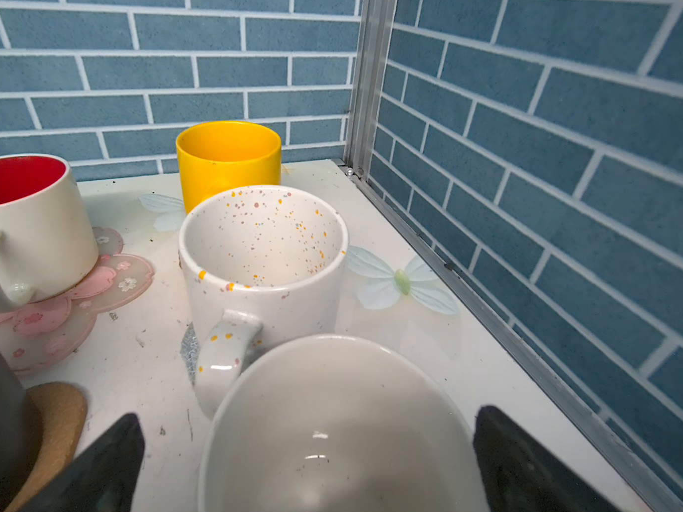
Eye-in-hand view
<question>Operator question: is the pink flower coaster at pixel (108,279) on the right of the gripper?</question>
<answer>no</answer>
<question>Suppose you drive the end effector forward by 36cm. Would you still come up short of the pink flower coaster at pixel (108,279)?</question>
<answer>no</answer>
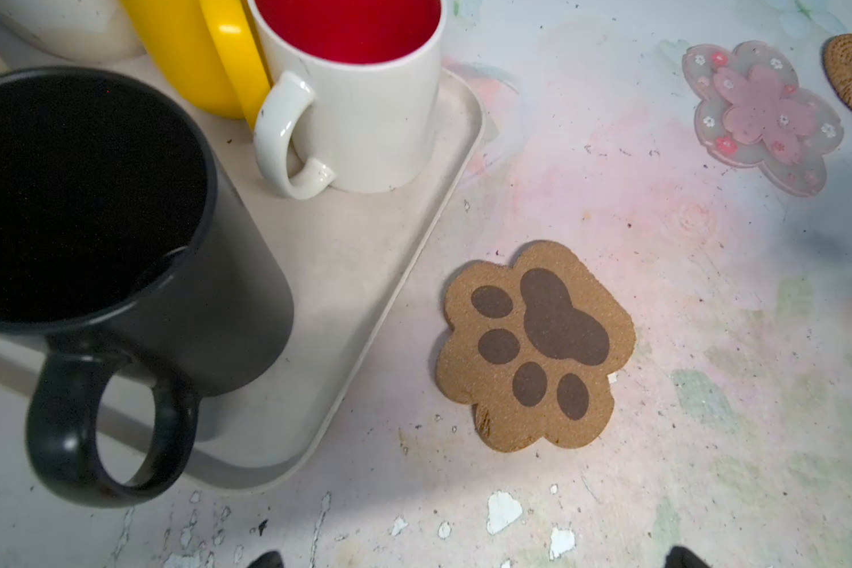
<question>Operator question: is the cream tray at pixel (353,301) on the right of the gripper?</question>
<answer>no</answer>
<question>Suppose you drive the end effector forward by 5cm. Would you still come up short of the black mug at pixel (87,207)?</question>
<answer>yes</answer>
